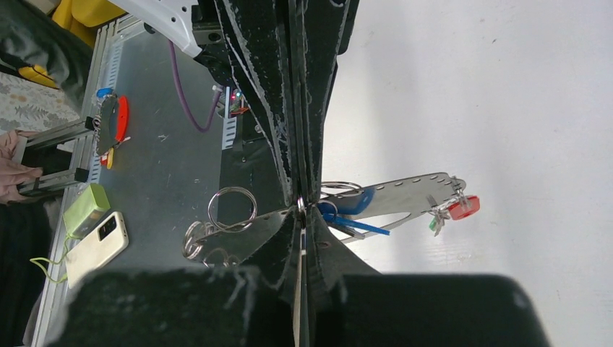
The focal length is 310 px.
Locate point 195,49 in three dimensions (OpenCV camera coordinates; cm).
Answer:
(-14.5, -16.6, 40.5)

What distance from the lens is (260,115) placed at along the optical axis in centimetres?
14.8

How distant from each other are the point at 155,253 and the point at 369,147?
0.41m

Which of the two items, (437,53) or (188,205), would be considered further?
(188,205)

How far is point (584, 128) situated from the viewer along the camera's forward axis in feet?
1.07

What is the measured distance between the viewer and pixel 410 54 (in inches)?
16.98

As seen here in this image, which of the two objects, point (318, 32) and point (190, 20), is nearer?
point (318, 32)

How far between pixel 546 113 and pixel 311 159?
13.76 inches

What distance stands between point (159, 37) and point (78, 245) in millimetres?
479

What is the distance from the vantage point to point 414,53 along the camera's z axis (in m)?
0.43

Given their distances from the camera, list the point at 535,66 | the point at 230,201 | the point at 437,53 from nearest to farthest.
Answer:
the point at 535,66, the point at 437,53, the point at 230,201

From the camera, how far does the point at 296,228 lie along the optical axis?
11.3cm

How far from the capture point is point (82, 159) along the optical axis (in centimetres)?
71.1

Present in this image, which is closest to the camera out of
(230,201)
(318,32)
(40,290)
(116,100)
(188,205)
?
(318,32)

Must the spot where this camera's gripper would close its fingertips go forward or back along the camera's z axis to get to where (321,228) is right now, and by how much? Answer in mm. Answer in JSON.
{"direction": "back", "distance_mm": 36}

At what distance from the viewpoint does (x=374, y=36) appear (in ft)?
1.52

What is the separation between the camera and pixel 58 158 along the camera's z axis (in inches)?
30.74

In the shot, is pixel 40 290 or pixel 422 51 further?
pixel 40 290

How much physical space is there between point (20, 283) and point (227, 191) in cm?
66.0

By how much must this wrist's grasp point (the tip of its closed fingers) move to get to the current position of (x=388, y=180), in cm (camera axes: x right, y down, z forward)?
(10.6, -1.3, 25.1)

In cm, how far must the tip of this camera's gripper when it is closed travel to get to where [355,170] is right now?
28.3

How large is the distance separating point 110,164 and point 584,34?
0.80m

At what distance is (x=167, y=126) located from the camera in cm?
61.3

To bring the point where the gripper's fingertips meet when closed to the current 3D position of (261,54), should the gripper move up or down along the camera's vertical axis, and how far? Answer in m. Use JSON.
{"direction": "up", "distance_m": 0.060}

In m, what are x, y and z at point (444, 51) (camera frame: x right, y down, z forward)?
(0.182, -0.166, 0.412)

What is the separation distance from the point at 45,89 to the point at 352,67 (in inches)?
92.86

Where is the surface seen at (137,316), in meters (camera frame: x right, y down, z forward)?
(-0.017, 0.014, 0.030)
